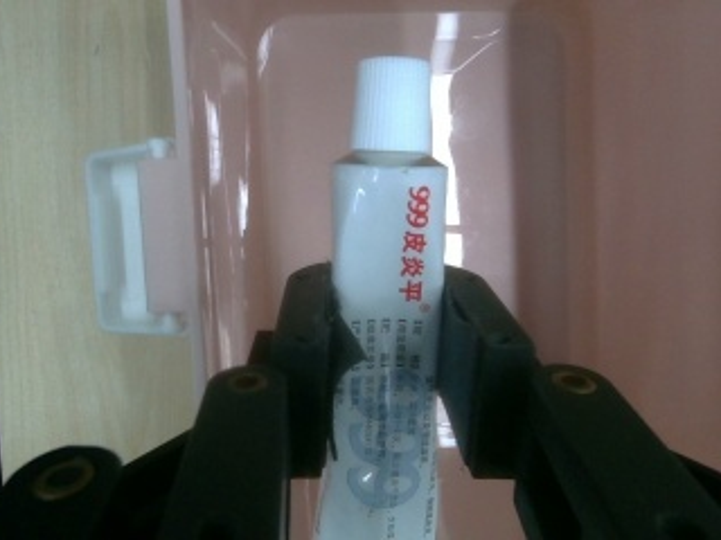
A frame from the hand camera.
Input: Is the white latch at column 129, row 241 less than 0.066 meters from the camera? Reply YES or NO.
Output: NO
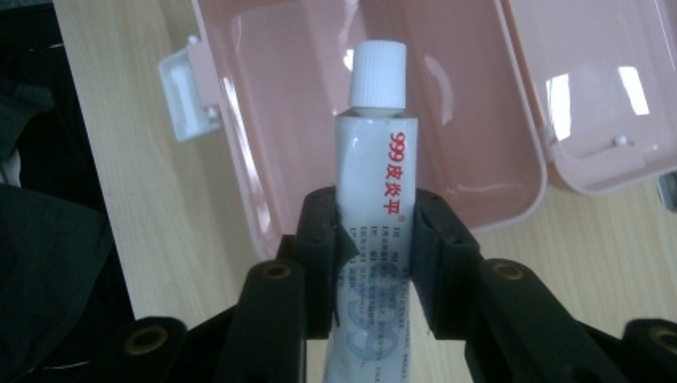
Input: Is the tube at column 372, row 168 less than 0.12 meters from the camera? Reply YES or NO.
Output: YES
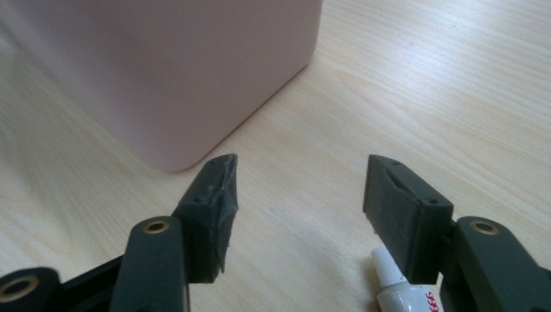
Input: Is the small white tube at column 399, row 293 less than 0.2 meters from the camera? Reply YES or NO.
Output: YES
